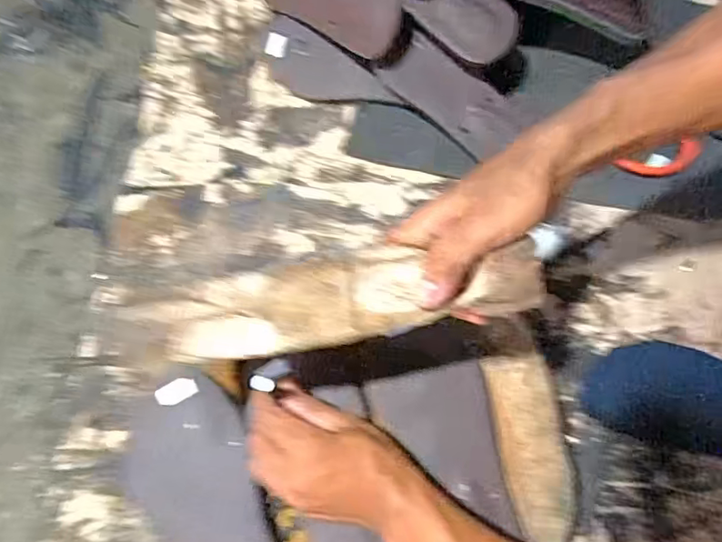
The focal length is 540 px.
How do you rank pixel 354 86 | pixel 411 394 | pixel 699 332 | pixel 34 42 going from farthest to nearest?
pixel 34 42 → pixel 354 86 → pixel 699 332 → pixel 411 394

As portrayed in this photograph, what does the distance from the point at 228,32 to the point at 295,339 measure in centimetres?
48.4

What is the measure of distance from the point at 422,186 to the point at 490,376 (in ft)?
0.746

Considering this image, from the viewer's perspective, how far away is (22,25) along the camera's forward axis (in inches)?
28.30

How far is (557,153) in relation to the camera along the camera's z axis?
331 mm

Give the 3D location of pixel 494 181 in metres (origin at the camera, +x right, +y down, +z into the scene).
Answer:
(0.083, -0.055, 0.332)

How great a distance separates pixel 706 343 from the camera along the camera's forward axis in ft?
1.730

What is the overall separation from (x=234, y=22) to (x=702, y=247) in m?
0.597

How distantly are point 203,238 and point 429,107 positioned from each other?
28.1cm

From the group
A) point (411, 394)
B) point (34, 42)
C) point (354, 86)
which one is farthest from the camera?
point (34, 42)

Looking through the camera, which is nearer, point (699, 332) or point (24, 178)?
point (699, 332)

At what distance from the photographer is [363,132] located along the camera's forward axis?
2.018 ft

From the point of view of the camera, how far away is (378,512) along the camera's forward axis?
369mm

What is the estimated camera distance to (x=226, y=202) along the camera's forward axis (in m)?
0.590

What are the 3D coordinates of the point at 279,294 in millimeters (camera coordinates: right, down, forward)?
(-50, 15, 342)

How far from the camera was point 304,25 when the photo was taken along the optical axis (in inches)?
24.03

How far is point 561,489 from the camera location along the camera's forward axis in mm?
434

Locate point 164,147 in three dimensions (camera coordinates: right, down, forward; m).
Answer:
(-0.225, -0.141, 0.639)

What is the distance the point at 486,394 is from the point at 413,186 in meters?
0.243

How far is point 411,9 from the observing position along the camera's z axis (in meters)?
0.549

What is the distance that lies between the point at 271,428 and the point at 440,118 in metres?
0.373

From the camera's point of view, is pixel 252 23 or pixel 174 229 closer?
pixel 174 229

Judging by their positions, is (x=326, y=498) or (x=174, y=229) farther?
(x=174, y=229)
